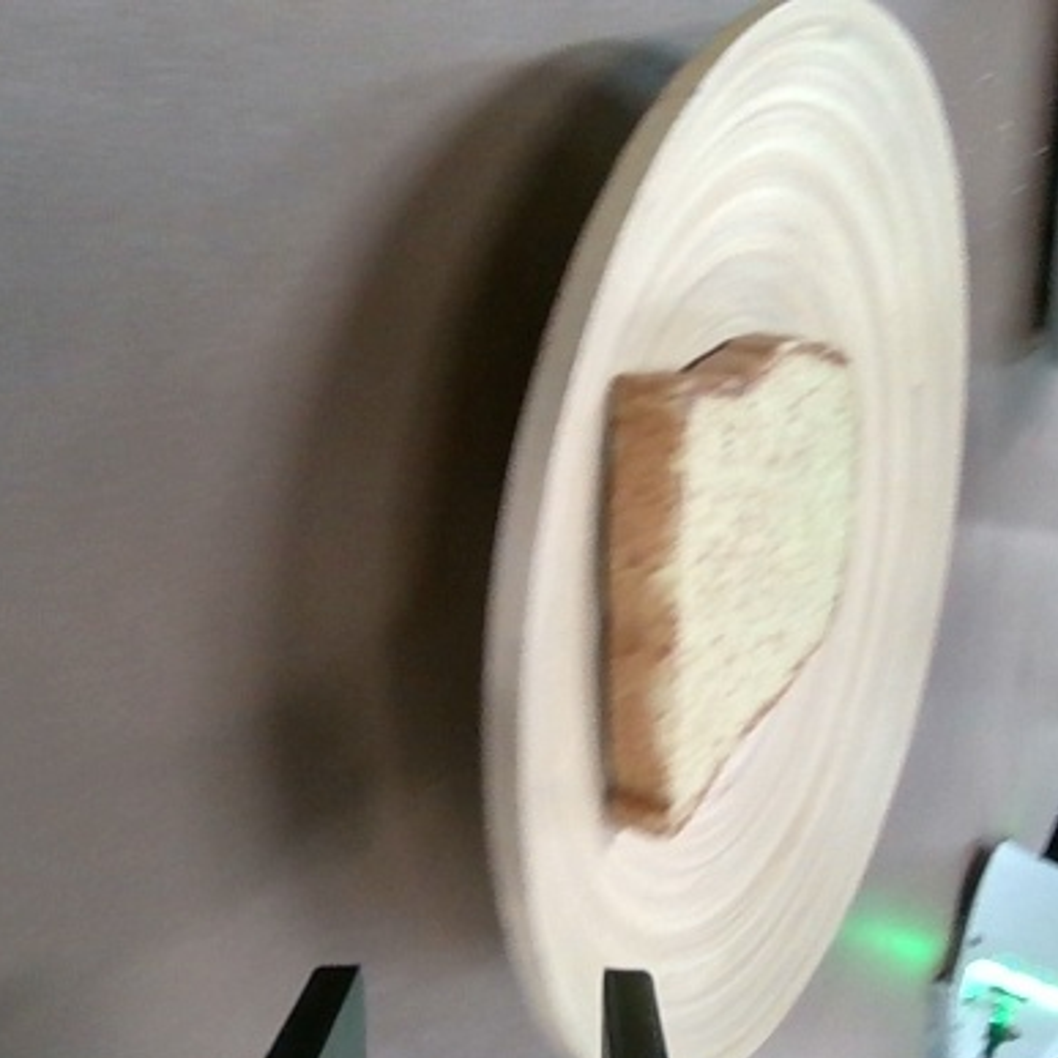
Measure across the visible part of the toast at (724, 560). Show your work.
True size ≈ 11.6 cm
Edge pixels: (717, 777), (732, 340)
Size in the image = sqrt((732 - 717)^2 + (777 - 340)^2) = 437 px
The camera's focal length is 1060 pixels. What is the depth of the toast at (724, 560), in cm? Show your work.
Depth = focal length * true size / size in the image = 1060 * 11.6 / 437 = 28.1 cm
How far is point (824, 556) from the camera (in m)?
0.34
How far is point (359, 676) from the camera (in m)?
0.22
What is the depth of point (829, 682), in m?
0.39
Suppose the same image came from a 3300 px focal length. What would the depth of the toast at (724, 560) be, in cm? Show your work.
Depth = focal length * true size / size in the image = 3300 * 11.6 / 437 = 87.6 cm
